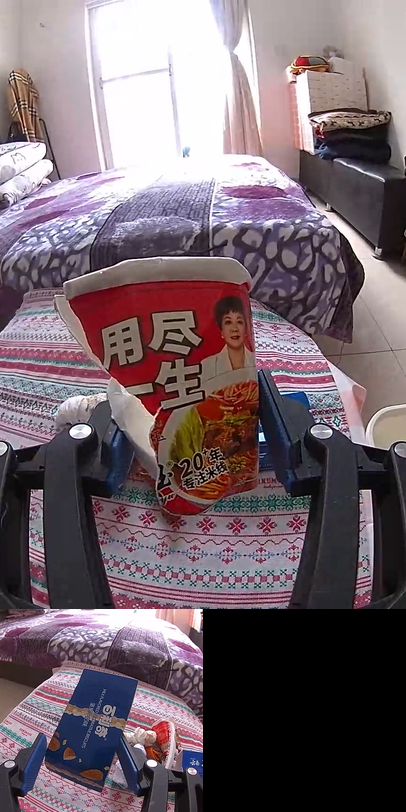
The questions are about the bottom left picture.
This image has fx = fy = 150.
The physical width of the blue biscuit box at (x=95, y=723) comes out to 5.2 cm.
